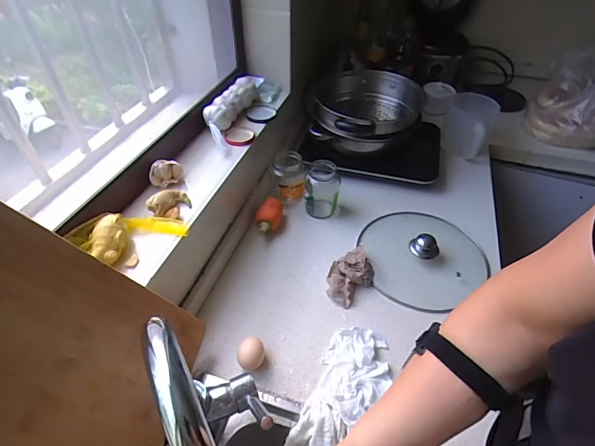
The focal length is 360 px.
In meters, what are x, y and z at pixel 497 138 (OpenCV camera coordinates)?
(0.610, -0.259, 1.107)

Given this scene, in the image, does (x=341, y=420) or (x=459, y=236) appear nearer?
(x=341, y=420)

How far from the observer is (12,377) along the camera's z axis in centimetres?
36.4

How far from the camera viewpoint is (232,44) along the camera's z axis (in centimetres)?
93.8

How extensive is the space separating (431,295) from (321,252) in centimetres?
23.1

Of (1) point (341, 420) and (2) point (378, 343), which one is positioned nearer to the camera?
(1) point (341, 420)

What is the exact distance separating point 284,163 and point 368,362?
1.573 feet

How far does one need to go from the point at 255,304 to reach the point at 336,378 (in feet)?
0.651

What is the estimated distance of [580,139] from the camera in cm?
102.0

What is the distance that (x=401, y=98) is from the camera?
3.251 feet

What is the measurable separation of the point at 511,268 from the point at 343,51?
95.0 centimetres

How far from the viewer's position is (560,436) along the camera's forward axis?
27.9cm

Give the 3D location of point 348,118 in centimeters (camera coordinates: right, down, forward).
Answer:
(11.5, -23.5, 81.3)

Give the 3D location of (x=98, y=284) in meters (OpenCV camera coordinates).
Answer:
(-0.244, 0.075, 0.447)

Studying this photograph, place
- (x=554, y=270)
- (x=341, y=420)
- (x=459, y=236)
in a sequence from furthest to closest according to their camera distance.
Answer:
(x=459, y=236)
(x=341, y=420)
(x=554, y=270)

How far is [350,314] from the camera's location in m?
0.663

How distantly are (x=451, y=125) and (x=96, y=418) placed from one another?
986 mm

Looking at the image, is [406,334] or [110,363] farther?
[406,334]

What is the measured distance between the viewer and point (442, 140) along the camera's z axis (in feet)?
3.318

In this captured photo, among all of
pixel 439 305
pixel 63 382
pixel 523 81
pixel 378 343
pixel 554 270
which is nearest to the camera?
pixel 554 270

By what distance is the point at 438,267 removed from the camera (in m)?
0.721

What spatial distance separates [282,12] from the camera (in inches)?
33.33

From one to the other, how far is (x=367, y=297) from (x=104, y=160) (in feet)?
2.253
